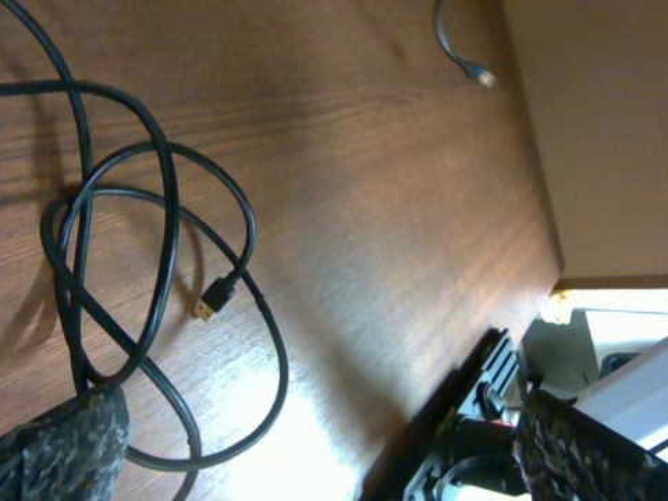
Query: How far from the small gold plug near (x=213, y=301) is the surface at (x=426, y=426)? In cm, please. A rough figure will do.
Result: 30
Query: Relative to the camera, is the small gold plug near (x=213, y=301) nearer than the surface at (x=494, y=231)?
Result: yes
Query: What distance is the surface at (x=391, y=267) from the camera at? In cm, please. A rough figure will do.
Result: 46
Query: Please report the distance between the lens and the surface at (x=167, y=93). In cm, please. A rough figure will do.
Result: 30
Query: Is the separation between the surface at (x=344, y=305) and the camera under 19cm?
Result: no
